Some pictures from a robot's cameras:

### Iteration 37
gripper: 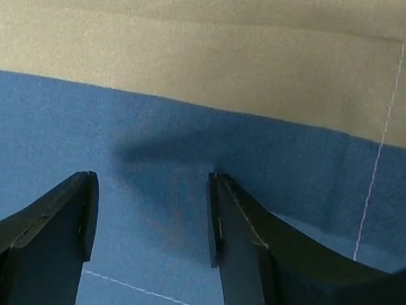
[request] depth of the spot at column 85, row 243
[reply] 13.8 cm

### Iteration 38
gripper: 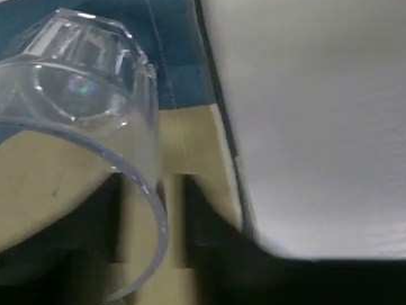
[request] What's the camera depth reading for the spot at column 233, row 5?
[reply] 18.5 cm
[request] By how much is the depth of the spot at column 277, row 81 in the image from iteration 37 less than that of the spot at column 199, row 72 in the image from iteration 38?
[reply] 6.8 cm
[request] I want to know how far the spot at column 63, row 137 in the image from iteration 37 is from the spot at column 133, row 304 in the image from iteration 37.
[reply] 8.0 cm
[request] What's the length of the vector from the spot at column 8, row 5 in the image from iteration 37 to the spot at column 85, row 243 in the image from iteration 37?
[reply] 8.1 cm
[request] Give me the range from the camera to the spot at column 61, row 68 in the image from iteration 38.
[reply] 16.1 cm
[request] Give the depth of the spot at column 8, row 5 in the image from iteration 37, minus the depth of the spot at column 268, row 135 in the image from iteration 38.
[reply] -6.2 cm
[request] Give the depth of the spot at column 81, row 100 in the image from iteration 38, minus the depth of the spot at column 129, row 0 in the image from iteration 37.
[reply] 2.7 cm
